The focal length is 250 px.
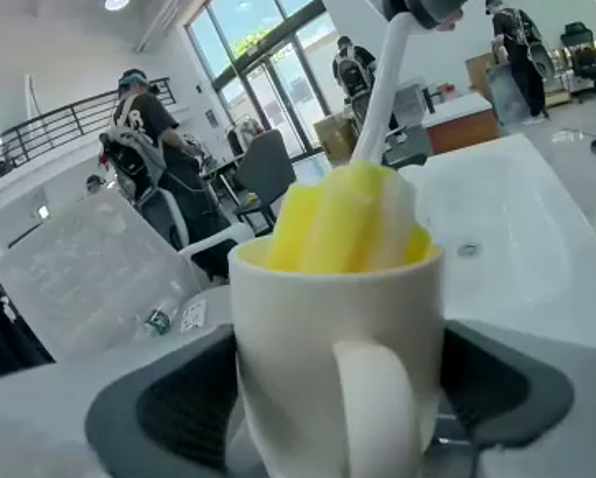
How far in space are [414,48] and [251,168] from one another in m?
3.37

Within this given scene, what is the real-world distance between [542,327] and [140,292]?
0.86 m

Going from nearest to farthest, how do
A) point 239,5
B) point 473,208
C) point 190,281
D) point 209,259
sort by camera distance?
point 473,208 → point 190,281 → point 209,259 → point 239,5

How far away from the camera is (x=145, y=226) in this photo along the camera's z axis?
73.2 cm

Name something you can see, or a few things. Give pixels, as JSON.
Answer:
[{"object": "white cup", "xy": [339, 366]}]

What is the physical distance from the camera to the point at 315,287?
6.8 cm

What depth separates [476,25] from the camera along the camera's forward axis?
212.3cm

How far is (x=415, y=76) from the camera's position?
2.98 meters

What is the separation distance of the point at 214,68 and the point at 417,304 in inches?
251.04

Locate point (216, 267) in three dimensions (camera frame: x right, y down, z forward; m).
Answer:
(-0.552, 0.201, 1.690)

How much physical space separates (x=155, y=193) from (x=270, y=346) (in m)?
1.51

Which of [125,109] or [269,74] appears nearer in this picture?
[125,109]

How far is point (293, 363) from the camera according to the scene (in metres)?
0.07

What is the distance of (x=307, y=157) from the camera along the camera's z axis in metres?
5.07

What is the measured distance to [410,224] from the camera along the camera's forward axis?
0.07 metres

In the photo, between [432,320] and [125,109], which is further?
[125,109]

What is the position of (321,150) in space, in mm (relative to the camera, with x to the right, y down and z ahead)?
(465, -1793, 4822)

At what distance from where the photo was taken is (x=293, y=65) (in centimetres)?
400.2
